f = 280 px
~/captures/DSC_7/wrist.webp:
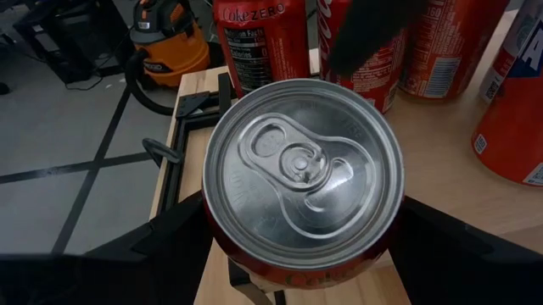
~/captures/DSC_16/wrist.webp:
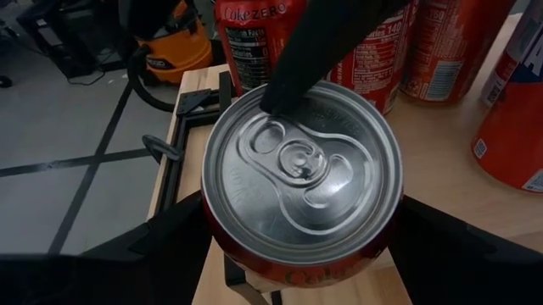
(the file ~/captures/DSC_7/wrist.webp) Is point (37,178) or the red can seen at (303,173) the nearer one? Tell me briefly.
The red can seen at (303,173), by the look of it.

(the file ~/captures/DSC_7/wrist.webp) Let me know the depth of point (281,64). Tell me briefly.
Roughly 0.191 m.

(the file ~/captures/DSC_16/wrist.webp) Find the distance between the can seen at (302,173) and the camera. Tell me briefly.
Around 0.084 m.

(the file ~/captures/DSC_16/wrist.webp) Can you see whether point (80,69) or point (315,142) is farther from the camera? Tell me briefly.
Point (80,69), I'd say.

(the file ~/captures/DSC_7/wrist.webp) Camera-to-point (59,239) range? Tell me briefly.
That's 1.397 m.

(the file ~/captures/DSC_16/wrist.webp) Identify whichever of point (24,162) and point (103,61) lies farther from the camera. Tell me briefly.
point (103,61)

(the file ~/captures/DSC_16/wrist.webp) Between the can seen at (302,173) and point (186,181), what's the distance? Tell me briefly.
Estimated: 0.362 m.

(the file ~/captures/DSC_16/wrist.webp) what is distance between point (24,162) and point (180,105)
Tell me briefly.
Approximately 1.965 m.

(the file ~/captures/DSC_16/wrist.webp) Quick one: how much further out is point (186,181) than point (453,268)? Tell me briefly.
0.347 m behind.

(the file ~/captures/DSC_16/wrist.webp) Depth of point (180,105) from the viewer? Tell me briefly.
Maybe 0.502 m.

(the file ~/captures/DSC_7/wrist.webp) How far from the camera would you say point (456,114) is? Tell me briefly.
Close to 0.233 m.

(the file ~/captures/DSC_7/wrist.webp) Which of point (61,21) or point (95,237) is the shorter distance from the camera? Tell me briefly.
Looks like point (95,237).

